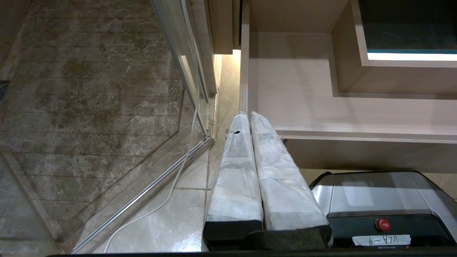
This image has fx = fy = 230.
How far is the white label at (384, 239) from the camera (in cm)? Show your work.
True span ≈ 12.4 cm
Edge pixels: (353, 241), (410, 239)
Apparent span = √((410 - 353)² + (241 - 239)²) = 57 px
Distance = focal length · true span / apparent span = 230 · 12.4 / 57 = 50.0 cm
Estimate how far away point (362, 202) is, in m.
0.495
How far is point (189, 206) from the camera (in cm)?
71.1
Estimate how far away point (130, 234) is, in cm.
68.2
